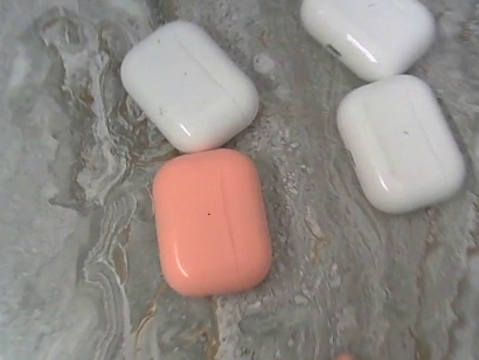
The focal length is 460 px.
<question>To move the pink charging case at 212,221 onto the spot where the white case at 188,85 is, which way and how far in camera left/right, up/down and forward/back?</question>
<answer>Left 1.2cm, up 5.8cm and forward 1.2cm</answer>
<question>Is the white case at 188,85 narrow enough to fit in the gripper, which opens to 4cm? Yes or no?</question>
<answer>No</answer>
